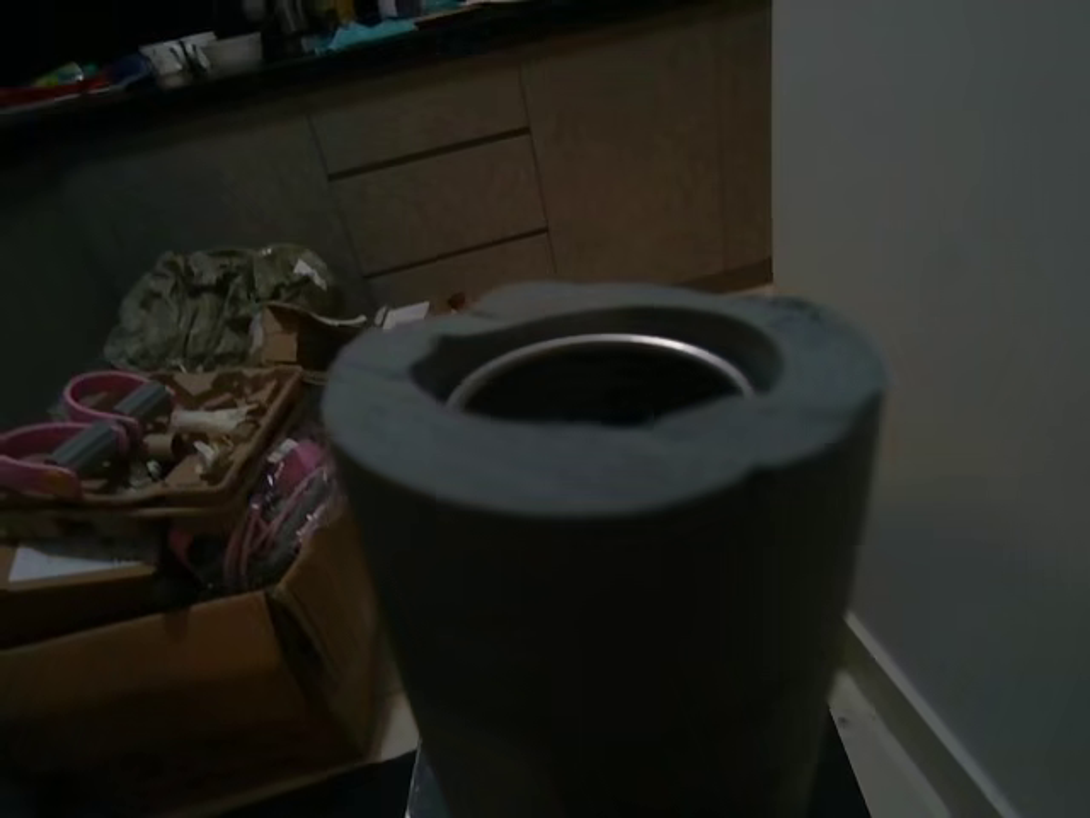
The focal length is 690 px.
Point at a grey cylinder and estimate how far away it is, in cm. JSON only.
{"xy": [607, 481], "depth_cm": 5.5}
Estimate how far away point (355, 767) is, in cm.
89.0
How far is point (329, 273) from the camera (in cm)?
128.0
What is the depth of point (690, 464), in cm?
5.6
